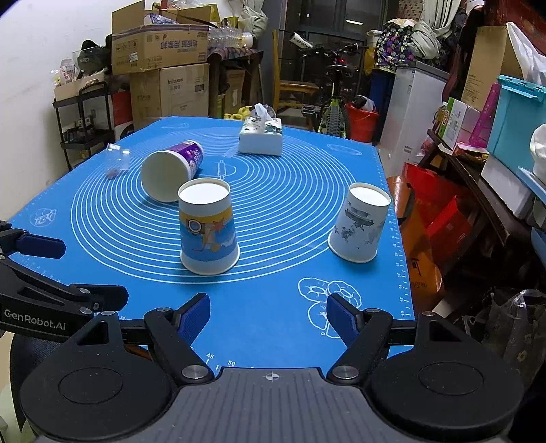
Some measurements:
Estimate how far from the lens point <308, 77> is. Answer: ~108 inches
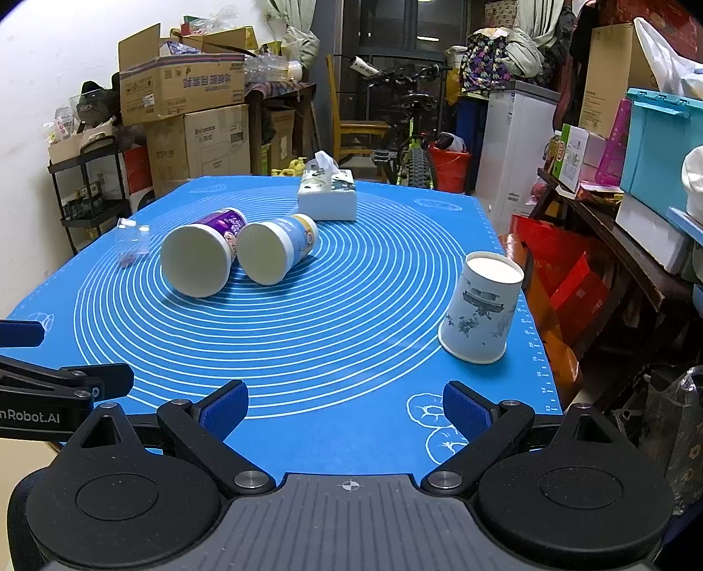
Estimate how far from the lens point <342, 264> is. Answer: ~16 inches
